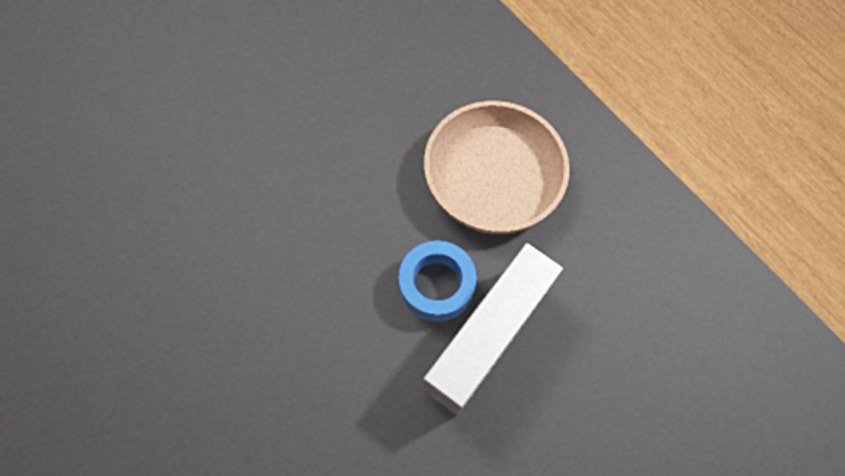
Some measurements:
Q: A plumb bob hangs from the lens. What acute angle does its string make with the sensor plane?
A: around 68°
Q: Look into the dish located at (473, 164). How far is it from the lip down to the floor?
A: around 0.016 m
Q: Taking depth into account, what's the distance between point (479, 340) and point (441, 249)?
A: around 0.074 m
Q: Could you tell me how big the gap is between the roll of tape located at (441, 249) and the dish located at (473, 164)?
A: around 0.017 m
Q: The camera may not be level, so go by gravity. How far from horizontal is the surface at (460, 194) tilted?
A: around 0°
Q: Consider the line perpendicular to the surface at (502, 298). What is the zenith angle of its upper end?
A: around 0°
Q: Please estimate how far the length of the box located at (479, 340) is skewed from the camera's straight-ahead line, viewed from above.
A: around 36°
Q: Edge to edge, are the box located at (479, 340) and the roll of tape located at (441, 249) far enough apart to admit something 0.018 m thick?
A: no
